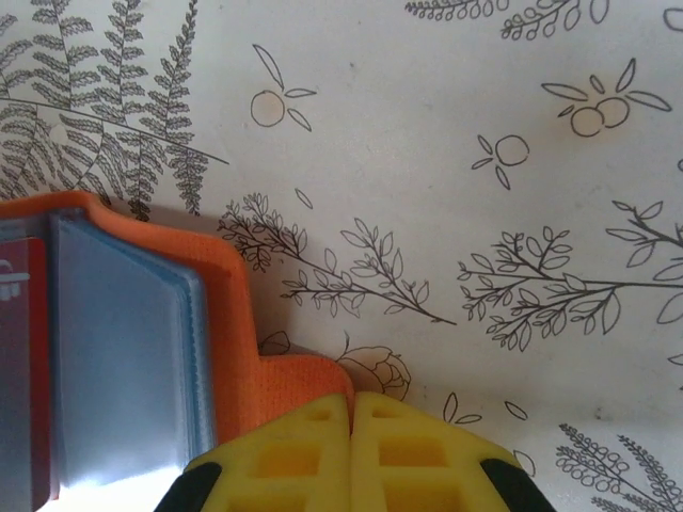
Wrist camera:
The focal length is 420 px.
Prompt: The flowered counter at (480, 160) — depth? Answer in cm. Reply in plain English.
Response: 7.9 centimeters from the camera.

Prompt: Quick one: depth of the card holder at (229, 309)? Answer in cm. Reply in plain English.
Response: Depth: 9.5 centimeters.

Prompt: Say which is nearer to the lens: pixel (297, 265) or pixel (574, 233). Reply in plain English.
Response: Pixel (574, 233) is nearer the lens.

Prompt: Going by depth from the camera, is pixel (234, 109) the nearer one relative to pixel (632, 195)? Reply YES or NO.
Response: NO

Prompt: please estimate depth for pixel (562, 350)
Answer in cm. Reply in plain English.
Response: Close to 8.0 centimeters.

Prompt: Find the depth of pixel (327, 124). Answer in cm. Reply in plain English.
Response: Depth: 8.8 centimeters.

